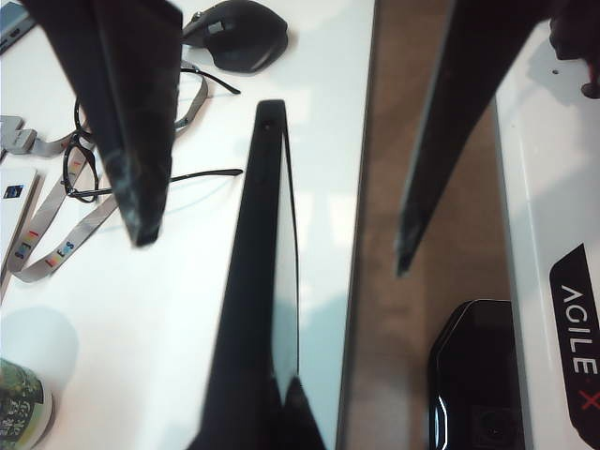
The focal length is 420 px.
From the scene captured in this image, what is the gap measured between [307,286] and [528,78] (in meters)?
0.281

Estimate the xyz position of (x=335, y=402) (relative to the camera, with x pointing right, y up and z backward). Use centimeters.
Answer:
(1.8, -12.0, -29.1)

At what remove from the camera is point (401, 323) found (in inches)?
42.73

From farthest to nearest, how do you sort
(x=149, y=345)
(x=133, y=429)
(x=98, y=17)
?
(x=149, y=345), (x=133, y=429), (x=98, y=17)

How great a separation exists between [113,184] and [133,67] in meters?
0.033

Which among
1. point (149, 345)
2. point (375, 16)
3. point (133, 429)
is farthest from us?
point (375, 16)

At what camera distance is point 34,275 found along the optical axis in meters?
0.368

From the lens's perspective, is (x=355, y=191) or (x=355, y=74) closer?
(x=355, y=191)

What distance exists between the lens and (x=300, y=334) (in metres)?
0.316

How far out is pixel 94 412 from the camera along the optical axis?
31.0 centimetres

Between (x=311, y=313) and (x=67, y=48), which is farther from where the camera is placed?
(x=311, y=313)

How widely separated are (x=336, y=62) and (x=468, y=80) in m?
0.382

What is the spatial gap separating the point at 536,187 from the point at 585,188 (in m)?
0.035

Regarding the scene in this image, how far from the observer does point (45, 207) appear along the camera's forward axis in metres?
0.400

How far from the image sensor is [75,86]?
4.32 inches

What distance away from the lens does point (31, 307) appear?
35.7cm

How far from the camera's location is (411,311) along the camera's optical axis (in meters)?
1.096

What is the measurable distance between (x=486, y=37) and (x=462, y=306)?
104.2cm

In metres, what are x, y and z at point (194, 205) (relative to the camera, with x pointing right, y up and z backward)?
(-0.102, 0.018, -0.383)

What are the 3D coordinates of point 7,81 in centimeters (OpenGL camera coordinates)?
(-35.7, 17.2, -50.4)

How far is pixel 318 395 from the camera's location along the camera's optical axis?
29.4 cm

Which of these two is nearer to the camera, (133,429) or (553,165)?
(133,429)

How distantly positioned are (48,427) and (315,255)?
233mm
